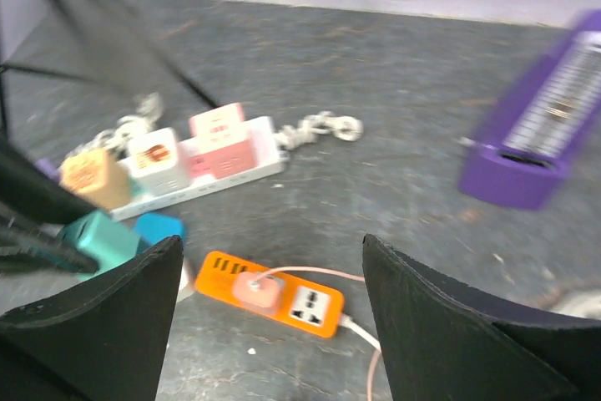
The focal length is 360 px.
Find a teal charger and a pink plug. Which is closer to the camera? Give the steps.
Teal charger: at (98, 236), depth ≈ 20.7 cm
Pink plug: at (255, 294), depth ≈ 33.7 cm
Compare the depths: 20.7 < 33.7
Closer: teal charger
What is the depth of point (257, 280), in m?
0.343
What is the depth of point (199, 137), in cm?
41.5
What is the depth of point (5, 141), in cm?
18.9
